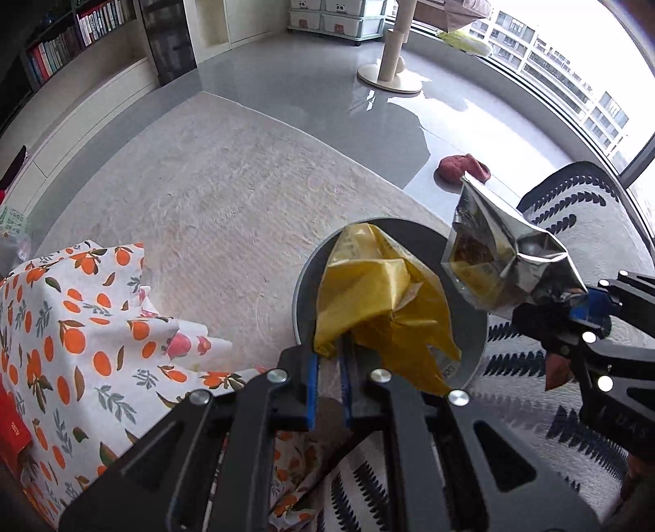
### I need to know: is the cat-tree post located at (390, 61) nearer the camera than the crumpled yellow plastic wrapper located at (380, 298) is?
no

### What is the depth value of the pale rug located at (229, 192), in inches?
roughly 24.7 inches

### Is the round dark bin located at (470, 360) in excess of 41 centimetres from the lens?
no

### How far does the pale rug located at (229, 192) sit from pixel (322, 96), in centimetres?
roughly 59.5 centimetres

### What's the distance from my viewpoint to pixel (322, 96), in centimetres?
roughly 86.0 centimetres

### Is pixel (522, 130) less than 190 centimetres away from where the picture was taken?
yes

